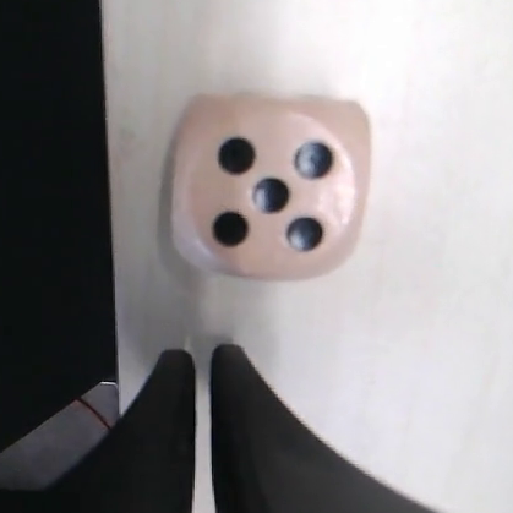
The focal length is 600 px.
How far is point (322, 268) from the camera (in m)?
0.10
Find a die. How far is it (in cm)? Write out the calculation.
Pixel: (269, 178)
Edge pixels: (172, 184), (366, 191)
Apparent span = √((366 - 172)² + (191 - 184)²) = 194 px
True span ≈ 3.0 cm
Distance from the camera = focal length × true span / apparent span = 600 × 3.0 / 194 = 9.3 cm
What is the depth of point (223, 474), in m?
0.10
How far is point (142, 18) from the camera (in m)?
0.11
